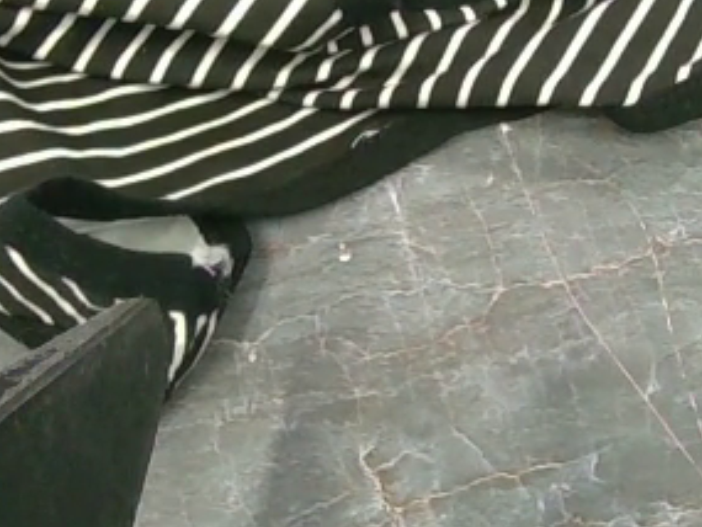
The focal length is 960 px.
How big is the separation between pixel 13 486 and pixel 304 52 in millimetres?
164

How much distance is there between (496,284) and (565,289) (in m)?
0.016

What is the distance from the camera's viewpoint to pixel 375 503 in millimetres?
206

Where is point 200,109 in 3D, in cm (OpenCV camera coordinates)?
(-3.9, -4.1, 25.5)

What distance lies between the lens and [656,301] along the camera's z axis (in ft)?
0.712

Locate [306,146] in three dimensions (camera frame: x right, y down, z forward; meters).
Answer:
(-0.011, -0.030, 0.247)

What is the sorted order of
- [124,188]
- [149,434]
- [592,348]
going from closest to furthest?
[149,434], [592,348], [124,188]

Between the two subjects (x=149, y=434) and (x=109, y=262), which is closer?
(x=149, y=434)

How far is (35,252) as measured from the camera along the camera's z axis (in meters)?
0.192

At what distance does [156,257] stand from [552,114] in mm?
109

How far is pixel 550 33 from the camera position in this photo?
0.232 metres

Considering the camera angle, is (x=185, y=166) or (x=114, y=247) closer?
(x=114, y=247)

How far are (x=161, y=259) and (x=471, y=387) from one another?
2.84 inches

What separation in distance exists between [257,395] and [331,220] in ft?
0.152

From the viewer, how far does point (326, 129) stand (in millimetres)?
249

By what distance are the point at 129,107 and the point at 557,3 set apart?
0.115 meters

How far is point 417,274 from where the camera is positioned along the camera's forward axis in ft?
0.750

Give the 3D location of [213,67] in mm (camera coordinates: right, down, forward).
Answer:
(-35, -50, 248)

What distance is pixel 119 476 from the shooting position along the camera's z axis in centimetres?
13.3

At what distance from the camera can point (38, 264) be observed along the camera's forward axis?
0.195 metres

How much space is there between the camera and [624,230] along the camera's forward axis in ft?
0.742

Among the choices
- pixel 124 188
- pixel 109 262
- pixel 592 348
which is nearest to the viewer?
pixel 109 262
